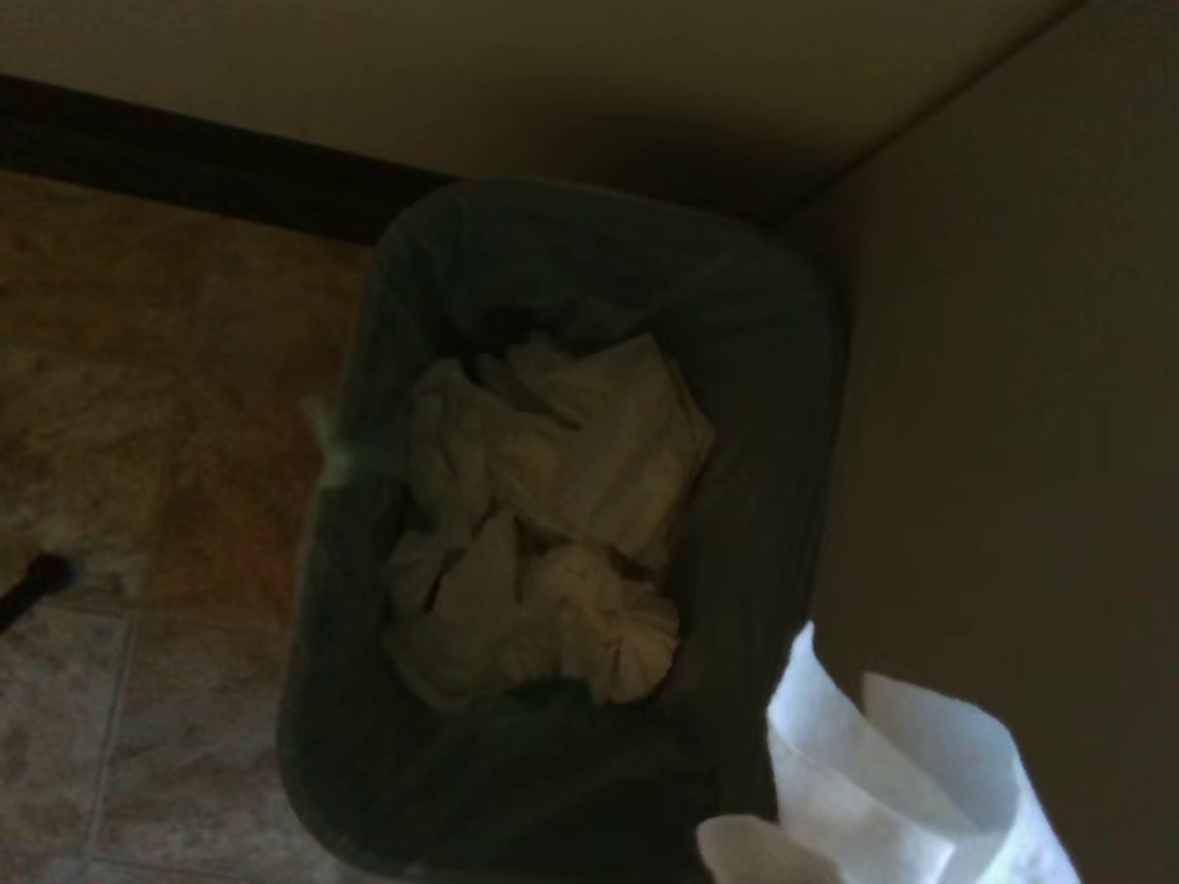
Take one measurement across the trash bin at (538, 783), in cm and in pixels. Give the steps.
Actual span ≈ 26.5 cm
Edge pixels: (313, 504), (809, 584)
Span in the image = √((809 − 313)² + (584 − 504)²) = 502 px
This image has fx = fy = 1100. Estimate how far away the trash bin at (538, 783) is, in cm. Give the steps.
Distance from the camera = focal length × actual span ÷ span in the image = 1100 × 26.5 ÷ 502 = 58.1 cm
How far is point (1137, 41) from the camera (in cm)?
38.7
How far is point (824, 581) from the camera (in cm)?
58.6
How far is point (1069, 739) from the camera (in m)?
0.377
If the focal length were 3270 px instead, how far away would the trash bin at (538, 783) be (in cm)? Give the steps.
Distance from the camera = focal length × actual span ÷ span in the image = 3270 × 26.5 ÷ 502 = 172.6 cm
